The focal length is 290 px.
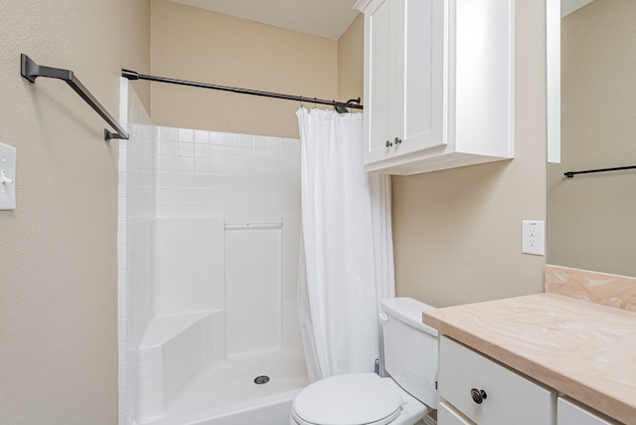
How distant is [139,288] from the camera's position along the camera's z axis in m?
1.68

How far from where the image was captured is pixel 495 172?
3.91 ft

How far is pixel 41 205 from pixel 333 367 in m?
1.43

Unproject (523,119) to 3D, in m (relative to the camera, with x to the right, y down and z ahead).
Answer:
(0.76, -0.34, 1.09)

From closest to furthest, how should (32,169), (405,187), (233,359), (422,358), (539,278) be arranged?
1. (32,169)
2. (539,278)
3. (422,358)
4. (405,187)
5. (233,359)

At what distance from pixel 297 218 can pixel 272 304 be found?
0.74 metres

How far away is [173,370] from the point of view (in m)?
1.79

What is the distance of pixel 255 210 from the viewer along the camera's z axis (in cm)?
242

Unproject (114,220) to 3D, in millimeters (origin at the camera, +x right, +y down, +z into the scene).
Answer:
(-903, 35, 1308)

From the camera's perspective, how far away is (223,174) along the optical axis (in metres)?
2.33

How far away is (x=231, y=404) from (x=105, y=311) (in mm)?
902

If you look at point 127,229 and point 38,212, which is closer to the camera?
point 38,212

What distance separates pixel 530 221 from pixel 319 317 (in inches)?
41.5

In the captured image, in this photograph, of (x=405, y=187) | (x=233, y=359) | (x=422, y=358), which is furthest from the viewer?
(x=233, y=359)

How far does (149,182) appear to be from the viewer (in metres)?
2.00

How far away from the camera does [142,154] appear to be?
1.79 metres

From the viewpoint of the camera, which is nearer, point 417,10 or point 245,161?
point 417,10

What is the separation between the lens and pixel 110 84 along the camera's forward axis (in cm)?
124

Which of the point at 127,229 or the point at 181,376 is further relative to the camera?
the point at 181,376

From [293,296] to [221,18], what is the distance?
7.71 ft

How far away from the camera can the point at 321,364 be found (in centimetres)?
156

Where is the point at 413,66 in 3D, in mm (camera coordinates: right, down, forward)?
(387, -589, 1188)

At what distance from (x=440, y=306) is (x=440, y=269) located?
185 mm
